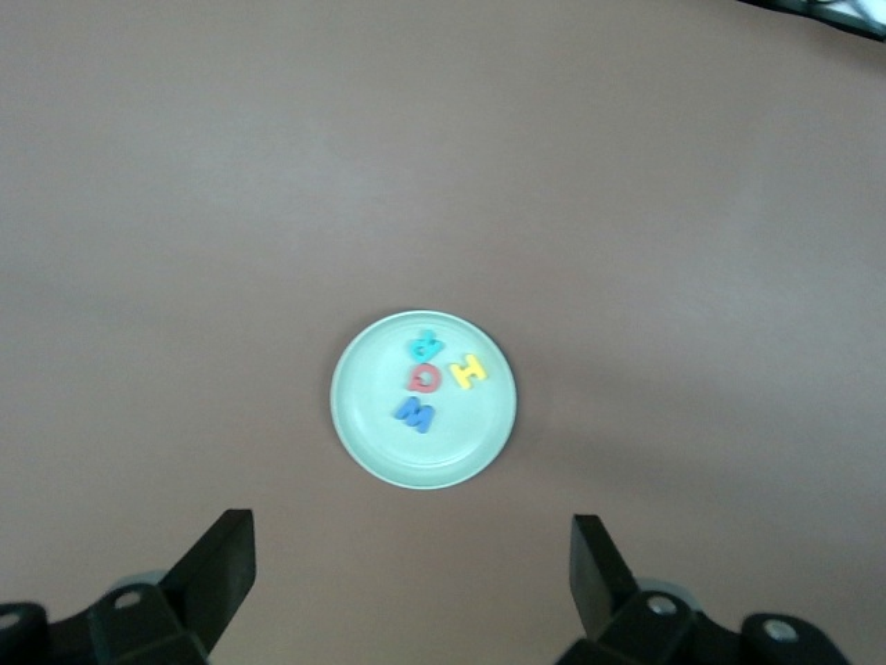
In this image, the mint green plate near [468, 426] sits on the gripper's right.
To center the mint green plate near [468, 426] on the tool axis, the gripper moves 0.03 meters to the right and 0.08 meters down.
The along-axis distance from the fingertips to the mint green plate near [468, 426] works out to 0.44 meters.
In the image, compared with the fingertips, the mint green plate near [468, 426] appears higher.
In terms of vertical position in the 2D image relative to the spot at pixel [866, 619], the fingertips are further up.
